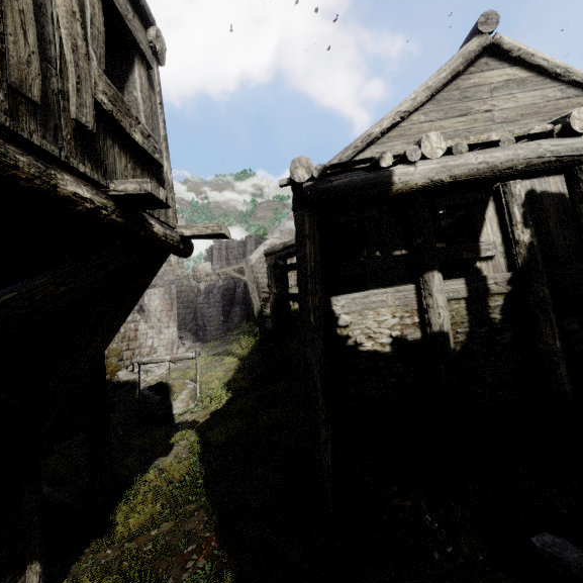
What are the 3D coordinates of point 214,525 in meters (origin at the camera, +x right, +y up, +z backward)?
(-1.29, -3.86, -5.48)

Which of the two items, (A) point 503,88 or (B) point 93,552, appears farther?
(A) point 503,88

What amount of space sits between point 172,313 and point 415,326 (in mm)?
15910

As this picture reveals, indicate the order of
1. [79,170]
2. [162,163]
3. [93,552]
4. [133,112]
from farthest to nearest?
[93,552]
[162,163]
[133,112]
[79,170]

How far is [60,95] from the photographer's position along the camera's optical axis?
2.16 m

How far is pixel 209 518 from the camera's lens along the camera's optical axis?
5.83 m

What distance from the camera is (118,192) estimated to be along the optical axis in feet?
8.20

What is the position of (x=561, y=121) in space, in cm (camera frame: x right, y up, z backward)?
(438, 278, -528)

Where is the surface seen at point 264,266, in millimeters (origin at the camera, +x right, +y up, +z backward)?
(-2751, 2524, -31345)

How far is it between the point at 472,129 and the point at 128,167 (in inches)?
301

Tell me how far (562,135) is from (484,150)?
4.01 feet

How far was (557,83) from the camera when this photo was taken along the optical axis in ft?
23.8

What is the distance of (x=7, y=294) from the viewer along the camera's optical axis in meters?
2.48

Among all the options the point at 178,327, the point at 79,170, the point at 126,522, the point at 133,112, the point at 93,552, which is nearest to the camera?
the point at 79,170

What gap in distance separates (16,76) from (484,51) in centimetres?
902

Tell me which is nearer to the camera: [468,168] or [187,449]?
[468,168]

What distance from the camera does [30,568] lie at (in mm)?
4183

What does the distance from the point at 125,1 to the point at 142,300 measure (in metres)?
22.9

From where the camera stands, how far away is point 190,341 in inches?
833

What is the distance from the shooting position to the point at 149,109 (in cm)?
366

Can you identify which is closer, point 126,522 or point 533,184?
point 126,522

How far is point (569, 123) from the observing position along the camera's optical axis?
5137 millimetres

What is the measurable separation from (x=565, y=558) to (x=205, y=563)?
14.5ft
